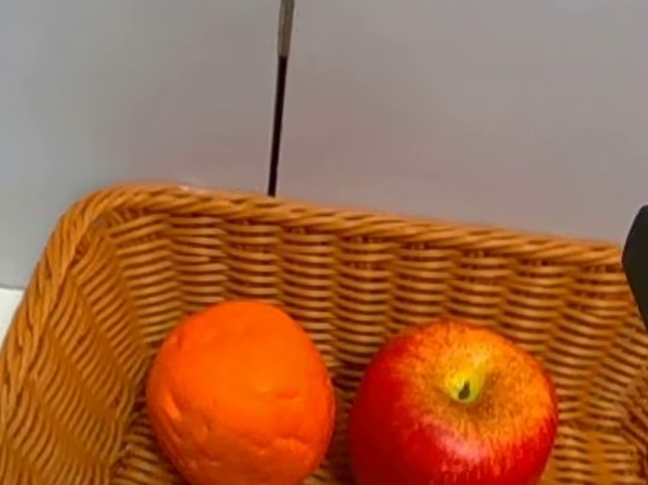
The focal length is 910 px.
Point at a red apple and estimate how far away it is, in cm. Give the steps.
Pixel: (453, 427)
Edges: (357, 392), (546, 469)
Size in the image = √((546 − 357)² + (469 − 392)²) = 204 px
Actual size ≈ 7.1 cm
Distance = focal length × actual size ÷ size in the image = 910 × 7.1 ÷ 204 = 31.7 cm
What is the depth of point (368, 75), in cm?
33.7
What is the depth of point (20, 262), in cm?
45.8
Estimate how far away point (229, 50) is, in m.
0.340
